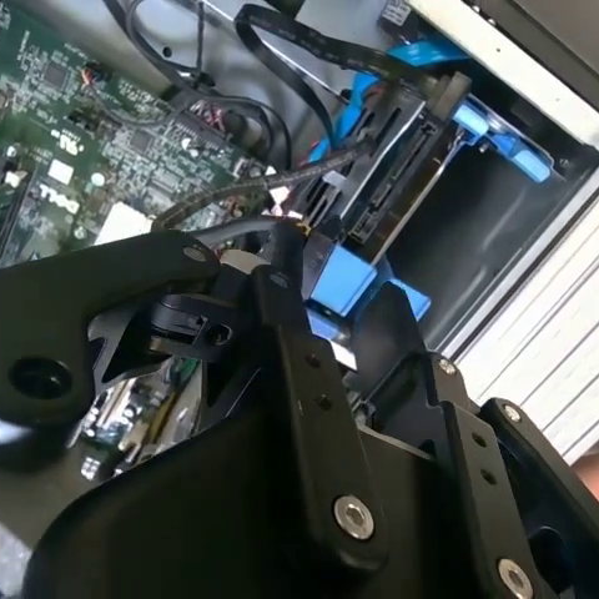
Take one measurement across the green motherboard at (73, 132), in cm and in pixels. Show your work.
Actual size ≈ 13.0 cm
Endpoints: (50, 27), (97, 235)
Size in the image = √((97 − 50)² + (235 − 27)²) = 213 px
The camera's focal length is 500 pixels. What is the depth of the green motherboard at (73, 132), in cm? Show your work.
Depth = focal length × actual size / size in the image = 500 × 13.0 / 213 = 30.5 cm
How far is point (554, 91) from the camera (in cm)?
17.2
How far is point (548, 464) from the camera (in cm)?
10.6
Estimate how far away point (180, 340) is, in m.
0.112
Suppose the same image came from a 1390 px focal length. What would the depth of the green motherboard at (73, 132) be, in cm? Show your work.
Depth = focal length × actual size / size in the image = 1390 × 13.0 / 213 = 84.8 cm
